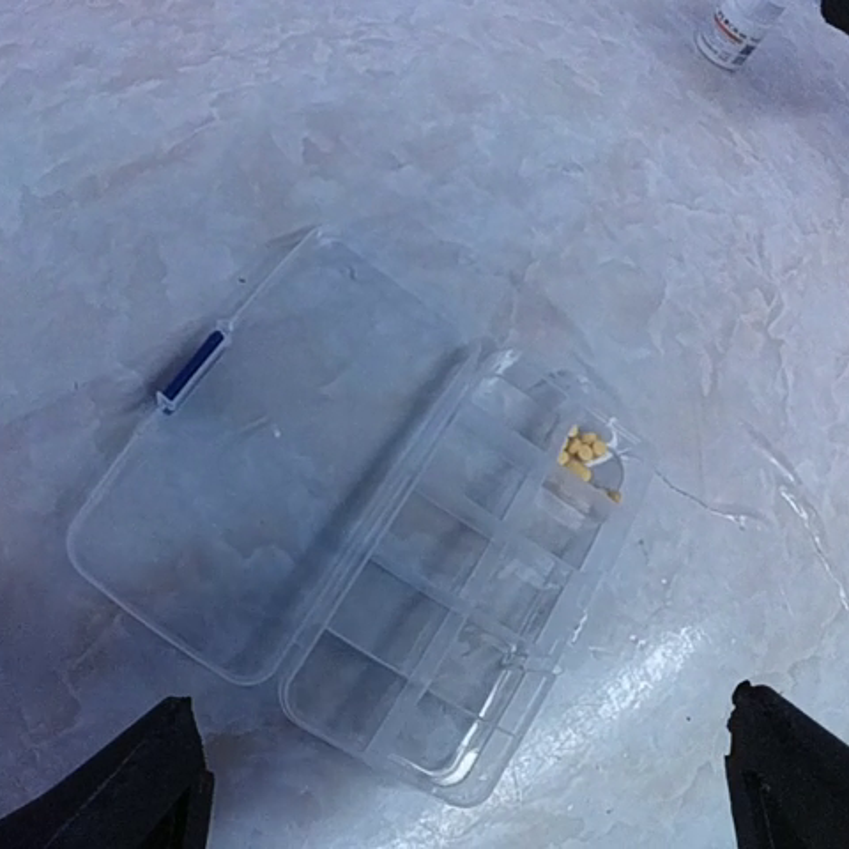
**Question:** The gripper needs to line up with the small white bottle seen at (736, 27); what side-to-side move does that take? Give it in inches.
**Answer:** Around 6.4 in right.

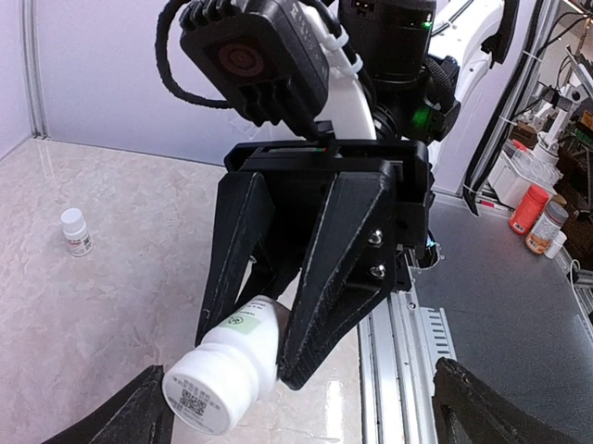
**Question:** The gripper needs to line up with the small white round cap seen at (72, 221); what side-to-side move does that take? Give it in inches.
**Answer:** Around 10.7 in left.

